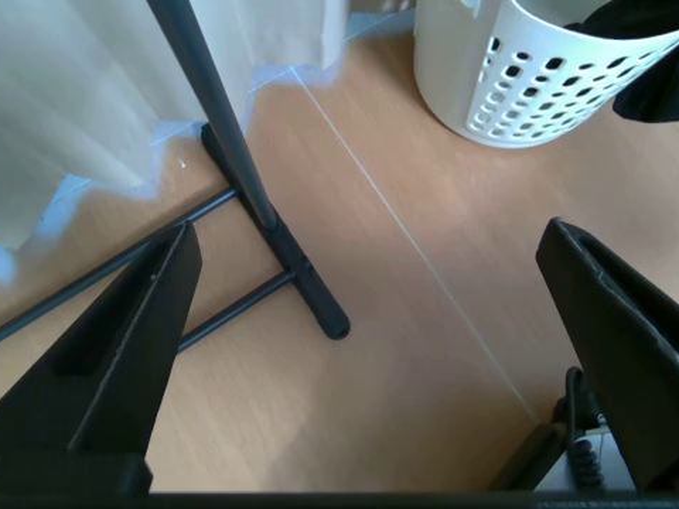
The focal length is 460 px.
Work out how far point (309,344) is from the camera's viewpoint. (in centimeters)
70.6 cm.
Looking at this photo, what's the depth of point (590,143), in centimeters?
79.0 cm.
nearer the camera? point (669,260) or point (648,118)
Point (648,118).
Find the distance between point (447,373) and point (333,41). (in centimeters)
54.2 cm.
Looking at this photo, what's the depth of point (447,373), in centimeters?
69.8 cm.
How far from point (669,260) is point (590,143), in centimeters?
23.0 cm.
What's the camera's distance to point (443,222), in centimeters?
75.3 cm.
